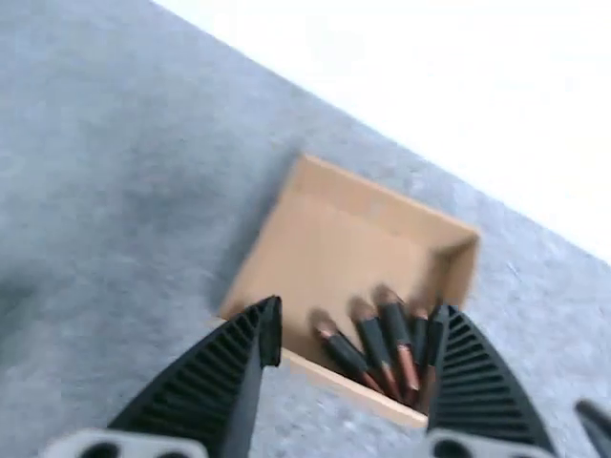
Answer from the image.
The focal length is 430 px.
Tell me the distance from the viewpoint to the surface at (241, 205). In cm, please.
36.9 centimetres

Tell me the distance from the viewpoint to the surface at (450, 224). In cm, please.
33.9 centimetres

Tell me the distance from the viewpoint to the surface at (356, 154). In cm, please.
41.2 centimetres

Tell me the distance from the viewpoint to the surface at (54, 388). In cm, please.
28.9 centimetres

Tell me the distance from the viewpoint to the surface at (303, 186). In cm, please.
37.2 centimetres

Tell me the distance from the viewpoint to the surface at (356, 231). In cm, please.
37.3 centimetres

